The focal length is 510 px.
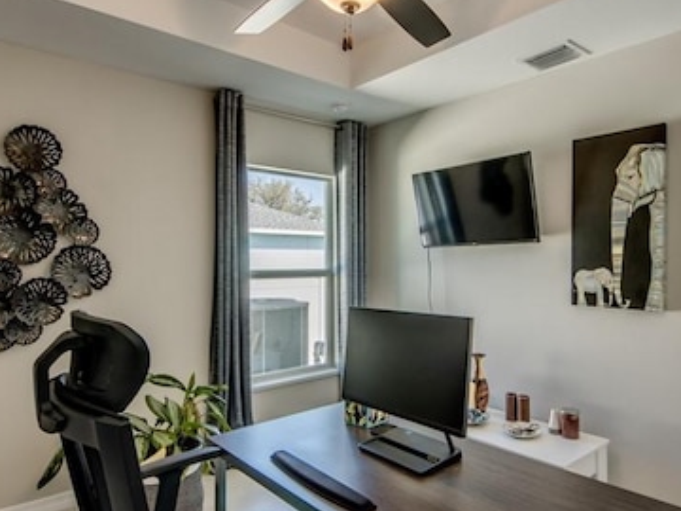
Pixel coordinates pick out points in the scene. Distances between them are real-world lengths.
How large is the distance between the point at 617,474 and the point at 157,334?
2818 mm

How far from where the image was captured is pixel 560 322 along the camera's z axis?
9.80ft

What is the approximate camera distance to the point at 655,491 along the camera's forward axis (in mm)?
2514

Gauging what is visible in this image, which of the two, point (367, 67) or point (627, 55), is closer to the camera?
point (627, 55)

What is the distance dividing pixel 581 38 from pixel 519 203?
3.00 feet

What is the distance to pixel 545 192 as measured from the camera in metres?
3.09

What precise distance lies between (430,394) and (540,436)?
132 cm

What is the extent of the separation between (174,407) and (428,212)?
2076 millimetres

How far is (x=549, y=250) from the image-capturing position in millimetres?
3071

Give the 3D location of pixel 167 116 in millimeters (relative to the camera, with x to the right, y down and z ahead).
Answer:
(-1074, -859, 3344)

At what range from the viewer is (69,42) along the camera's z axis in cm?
279

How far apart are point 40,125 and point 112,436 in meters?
2.51

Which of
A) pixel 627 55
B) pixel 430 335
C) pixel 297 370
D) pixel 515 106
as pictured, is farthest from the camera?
pixel 297 370

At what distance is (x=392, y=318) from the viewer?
1772 mm

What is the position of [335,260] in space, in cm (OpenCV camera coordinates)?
(-3, 5, 417)

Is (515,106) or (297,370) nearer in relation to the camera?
(515,106)

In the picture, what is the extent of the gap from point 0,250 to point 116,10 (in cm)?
133

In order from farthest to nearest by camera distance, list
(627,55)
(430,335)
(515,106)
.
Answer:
(515,106) → (627,55) → (430,335)

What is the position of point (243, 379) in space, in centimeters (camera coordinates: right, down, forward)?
(-65, 84, 344)

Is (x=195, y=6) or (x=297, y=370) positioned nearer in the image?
(x=195, y=6)

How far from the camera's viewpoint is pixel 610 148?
2728 mm

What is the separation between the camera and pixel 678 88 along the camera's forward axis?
2.54m

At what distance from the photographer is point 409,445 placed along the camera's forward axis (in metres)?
1.66
